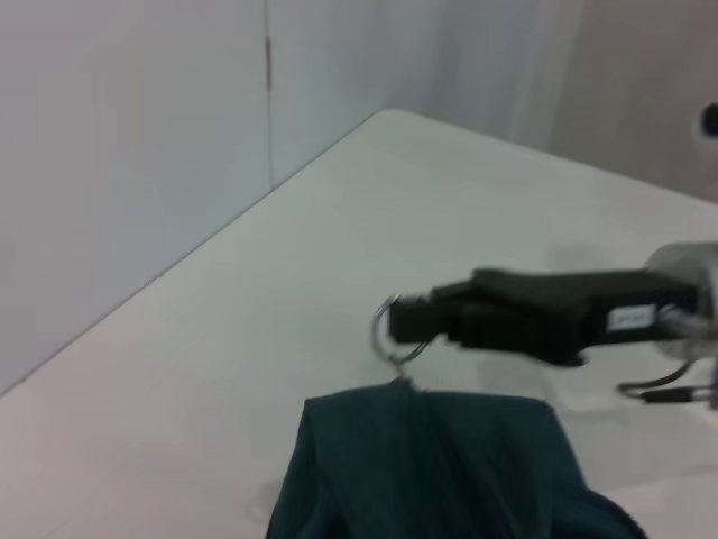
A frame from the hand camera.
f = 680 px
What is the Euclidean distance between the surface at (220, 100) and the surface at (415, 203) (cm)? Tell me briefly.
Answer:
Looks like 21.3 cm.
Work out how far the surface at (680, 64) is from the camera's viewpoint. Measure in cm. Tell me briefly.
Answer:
About 126.8 cm.
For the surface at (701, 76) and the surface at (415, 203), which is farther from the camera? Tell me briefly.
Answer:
The surface at (701, 76) is further away.
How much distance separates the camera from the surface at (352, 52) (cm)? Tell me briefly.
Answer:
The surface at (352, 52) sits about 66.3 cm away.
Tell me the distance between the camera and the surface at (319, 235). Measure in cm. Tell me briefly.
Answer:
The camera is 60.0 cm from the surface at (319, 235).
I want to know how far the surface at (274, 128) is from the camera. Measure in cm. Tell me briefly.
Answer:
It's about 60.1 cm away.
